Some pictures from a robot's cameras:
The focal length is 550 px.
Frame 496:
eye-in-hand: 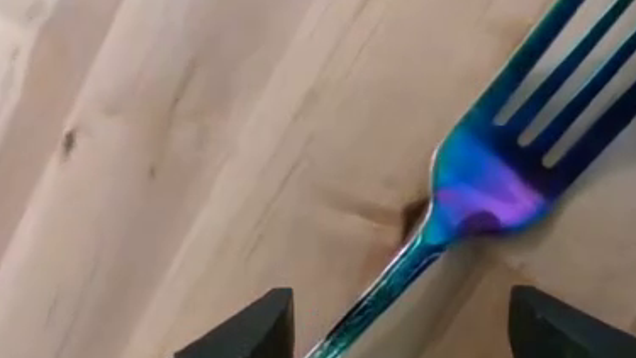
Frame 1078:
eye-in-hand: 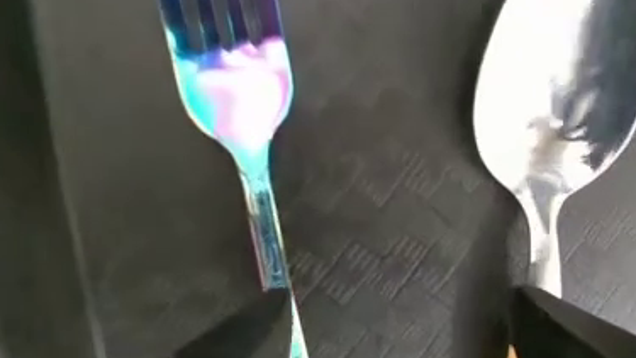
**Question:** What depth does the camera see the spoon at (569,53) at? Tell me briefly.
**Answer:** Close to 0.125 metres.

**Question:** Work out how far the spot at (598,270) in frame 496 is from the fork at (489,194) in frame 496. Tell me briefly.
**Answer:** Roughly 0.025 metres in a straight line.

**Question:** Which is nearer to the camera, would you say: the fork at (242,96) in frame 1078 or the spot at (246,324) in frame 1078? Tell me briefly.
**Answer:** The spot at (246,324) in frame 1078, it seems.

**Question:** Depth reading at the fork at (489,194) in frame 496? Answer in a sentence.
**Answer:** The fork at (489,194) in frame 496 sits about 0.104 metres away.

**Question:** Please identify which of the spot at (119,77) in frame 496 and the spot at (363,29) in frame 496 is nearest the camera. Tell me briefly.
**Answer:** The spot at (363,29) in frame 496, I think.

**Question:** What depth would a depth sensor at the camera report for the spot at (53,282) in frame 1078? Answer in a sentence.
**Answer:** It's roughly 0.120 metres from the lens.

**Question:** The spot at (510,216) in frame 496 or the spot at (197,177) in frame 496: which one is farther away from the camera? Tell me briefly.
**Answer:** The spot at (197,177) in frame 496, I'd say.

